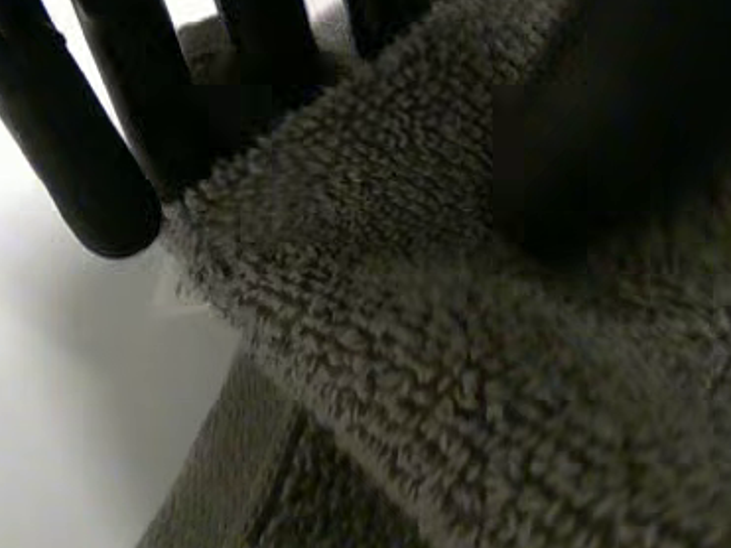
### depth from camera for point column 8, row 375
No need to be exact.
Approx. 26 cm.

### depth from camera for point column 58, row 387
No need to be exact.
Approx. 26 cm.

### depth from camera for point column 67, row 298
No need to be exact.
Approx. 28 cm.

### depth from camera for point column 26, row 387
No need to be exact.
Approx. 26 cm.

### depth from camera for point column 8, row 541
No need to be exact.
Approx. 23 cm.

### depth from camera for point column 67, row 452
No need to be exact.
Approx. 24 cm.

